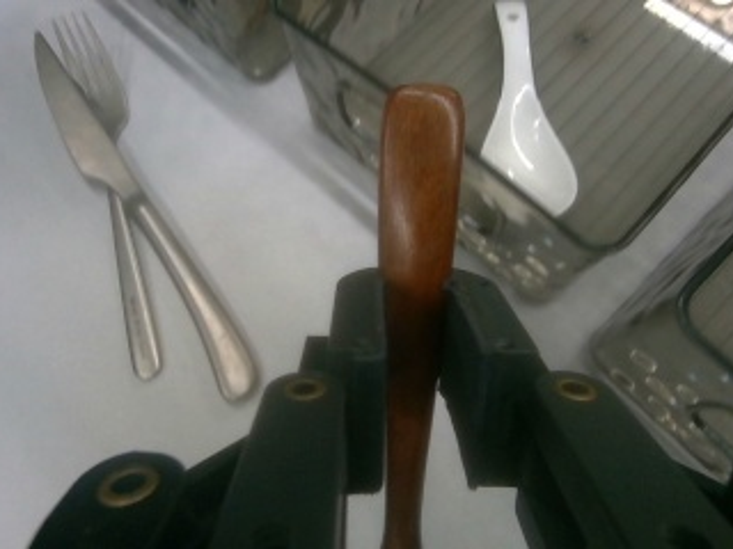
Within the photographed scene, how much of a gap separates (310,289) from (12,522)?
0.161 metres

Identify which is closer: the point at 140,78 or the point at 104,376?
the point at 104,376

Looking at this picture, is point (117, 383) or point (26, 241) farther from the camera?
point (26, 241)

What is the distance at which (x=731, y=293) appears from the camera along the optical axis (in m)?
0.215

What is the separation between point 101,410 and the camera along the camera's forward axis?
0.728ft

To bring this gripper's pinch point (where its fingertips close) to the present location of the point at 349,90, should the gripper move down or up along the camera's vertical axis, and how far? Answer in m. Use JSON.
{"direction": "up", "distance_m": 0.076}

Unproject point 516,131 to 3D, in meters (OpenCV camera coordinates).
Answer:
(0.069, -0.066, 0.228)

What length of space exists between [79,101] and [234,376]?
0.169 m

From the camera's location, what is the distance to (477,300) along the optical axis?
0.272 ft

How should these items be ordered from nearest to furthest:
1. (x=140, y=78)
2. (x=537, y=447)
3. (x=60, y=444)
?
(x=537, y=447), (x=60, y=444), (x=140, y=78)

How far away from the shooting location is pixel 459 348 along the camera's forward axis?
8.1 centimetres

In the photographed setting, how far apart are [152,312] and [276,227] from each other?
0.070 metres

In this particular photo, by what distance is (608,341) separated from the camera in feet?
0.639

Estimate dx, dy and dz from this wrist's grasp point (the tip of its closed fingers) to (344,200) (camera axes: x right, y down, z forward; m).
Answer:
(-0.020, -0.043, 0.131)

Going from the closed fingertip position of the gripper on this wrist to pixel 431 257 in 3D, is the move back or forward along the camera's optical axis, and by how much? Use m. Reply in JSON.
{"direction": "back", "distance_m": 0.028}

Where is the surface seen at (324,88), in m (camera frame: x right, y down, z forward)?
(-0.017, -0.077, 0.206)

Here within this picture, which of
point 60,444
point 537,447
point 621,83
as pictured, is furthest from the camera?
point 621,83

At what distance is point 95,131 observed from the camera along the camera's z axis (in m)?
0.255

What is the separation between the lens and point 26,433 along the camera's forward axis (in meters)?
0.221

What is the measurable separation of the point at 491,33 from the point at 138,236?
0.688ft

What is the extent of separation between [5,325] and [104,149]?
0.098 m

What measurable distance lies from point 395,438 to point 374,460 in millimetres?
23

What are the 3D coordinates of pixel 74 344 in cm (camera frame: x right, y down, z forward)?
(-13.6, 3.3, 23.1)

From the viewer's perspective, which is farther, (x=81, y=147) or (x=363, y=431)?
(x=81, y=147)

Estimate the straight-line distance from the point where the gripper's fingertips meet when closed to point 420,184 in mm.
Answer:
37

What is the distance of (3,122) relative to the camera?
27.0 centimetres

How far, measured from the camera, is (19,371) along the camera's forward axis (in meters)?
0.230
